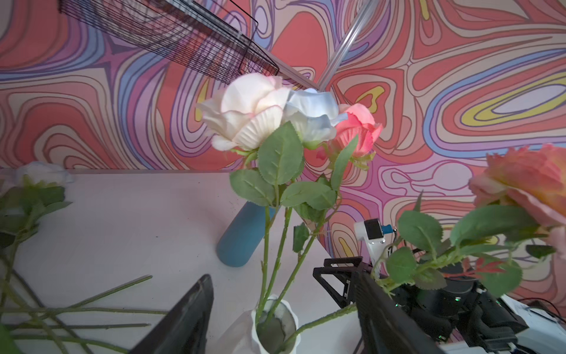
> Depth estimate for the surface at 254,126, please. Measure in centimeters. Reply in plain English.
The distance between the lens and the surface at 254,126 is 15.8 cm.
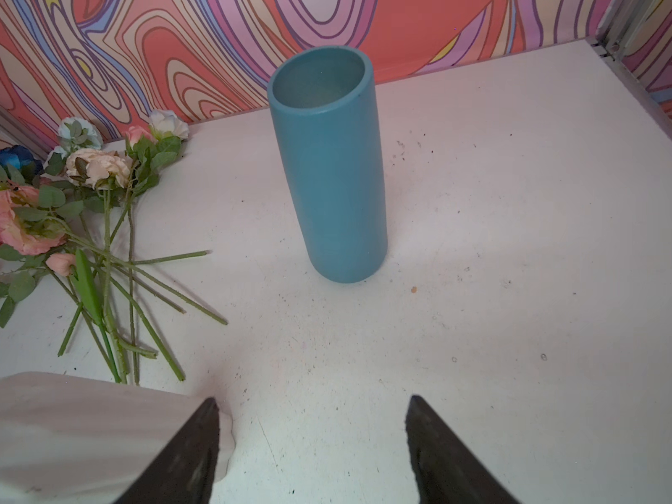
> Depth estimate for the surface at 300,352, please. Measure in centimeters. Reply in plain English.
The distance between the lens and the surface at 300,352 is 32.2 cm.
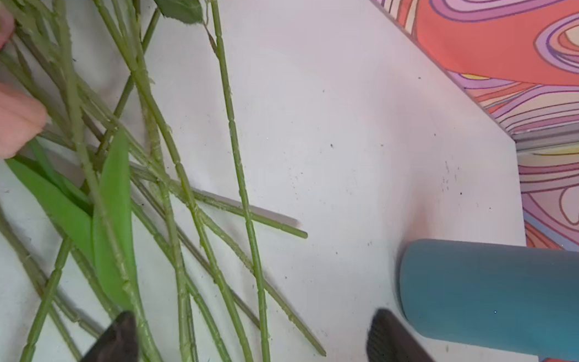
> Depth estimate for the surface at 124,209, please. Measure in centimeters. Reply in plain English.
The distance between the lens and the surface at 124,209 is 19.5 cm.
